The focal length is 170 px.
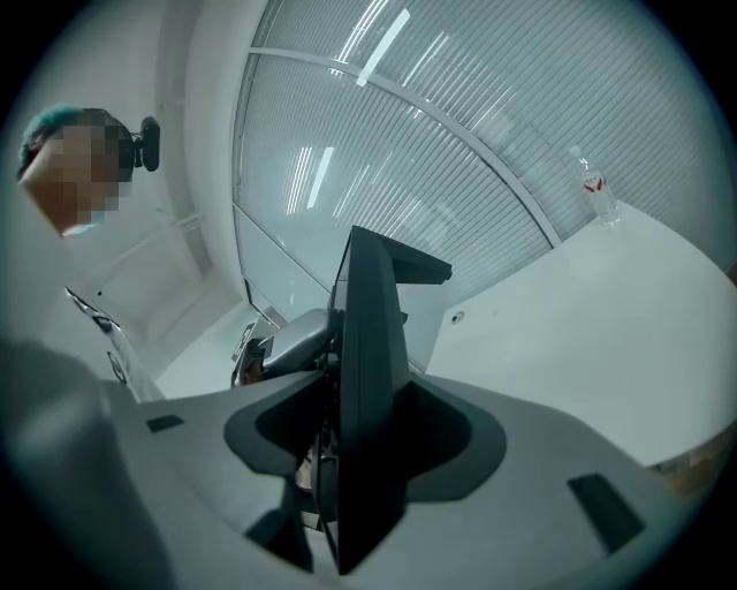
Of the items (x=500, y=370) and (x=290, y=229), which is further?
(x=290, y=229)

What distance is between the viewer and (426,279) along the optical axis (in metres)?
0.160

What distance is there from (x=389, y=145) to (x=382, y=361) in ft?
2.303

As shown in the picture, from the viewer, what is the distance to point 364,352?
0.097m

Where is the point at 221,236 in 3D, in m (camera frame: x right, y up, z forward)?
(-1.643, 0.597, 1.559)

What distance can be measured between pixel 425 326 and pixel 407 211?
641 millimetres

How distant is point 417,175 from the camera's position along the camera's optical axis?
0.544 meters

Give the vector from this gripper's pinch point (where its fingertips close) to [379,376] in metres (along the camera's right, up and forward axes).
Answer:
(0.013, 0.004, -0.013)

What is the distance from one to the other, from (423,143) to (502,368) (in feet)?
2.320

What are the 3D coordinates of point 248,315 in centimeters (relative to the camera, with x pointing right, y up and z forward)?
(-195.7, -40.5, 248.3)

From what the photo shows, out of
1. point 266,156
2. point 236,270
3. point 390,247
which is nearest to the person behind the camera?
point 390,247

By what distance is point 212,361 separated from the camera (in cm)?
193.7

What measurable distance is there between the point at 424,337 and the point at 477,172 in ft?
2.914

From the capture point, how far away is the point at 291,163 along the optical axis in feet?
2.371

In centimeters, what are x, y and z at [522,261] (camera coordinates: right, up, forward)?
(57.8, 11.0, 52.7)

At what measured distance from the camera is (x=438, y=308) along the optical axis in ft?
2.787

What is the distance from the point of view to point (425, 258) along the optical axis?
0.155 meters

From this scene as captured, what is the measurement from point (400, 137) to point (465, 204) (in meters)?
0.327

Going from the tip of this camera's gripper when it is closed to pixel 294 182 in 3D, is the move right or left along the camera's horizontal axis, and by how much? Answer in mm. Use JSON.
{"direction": "left", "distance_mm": 384}

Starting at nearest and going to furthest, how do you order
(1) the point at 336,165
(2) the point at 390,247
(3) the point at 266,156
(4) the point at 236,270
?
(2) the point at 390,247 → (1) the point at 336,165 → (3) the point at 266,156 → (4) the point at 236,270

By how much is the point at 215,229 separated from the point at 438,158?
227.3cm

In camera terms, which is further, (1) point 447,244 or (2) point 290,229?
(2) point 290,229

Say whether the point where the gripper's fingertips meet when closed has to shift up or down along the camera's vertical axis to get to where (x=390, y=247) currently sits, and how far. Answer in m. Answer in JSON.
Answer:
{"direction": "up", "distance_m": 0.090}

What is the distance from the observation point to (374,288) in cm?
11.6

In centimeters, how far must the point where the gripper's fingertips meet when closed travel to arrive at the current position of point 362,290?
5.3

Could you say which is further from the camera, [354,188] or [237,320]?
[237,320]

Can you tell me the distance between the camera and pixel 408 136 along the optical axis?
472mm
